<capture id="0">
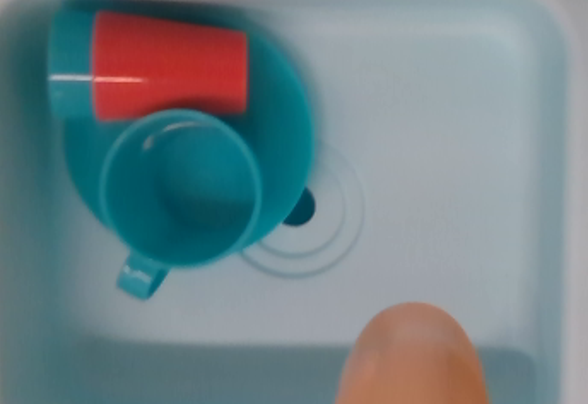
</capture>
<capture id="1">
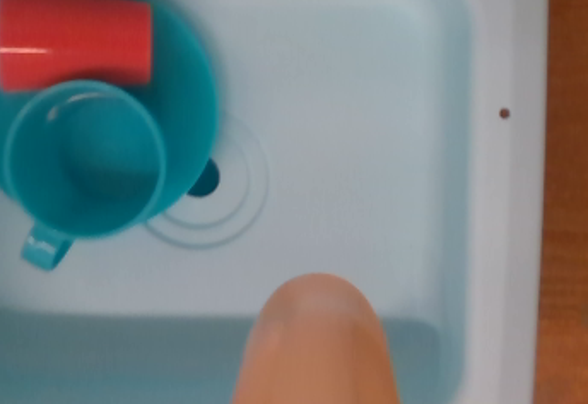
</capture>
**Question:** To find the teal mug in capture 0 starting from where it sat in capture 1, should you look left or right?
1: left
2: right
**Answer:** 2

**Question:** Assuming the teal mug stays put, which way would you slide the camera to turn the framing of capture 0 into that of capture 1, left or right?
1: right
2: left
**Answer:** 1

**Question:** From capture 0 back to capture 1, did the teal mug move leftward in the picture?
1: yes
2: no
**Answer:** 1

